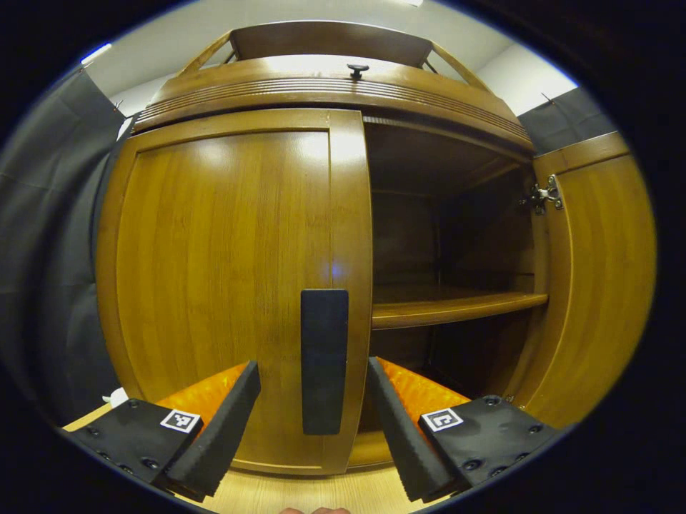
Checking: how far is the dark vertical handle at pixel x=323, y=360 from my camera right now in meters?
0.152 meters
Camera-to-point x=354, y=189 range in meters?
0.189 meters
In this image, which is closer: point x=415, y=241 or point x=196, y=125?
Point x=196, y=125
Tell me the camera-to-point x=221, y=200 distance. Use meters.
0.173 meters
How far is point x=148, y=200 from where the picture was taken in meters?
0.159 meters
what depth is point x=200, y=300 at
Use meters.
0.168 meters
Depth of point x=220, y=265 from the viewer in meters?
0.172 meters
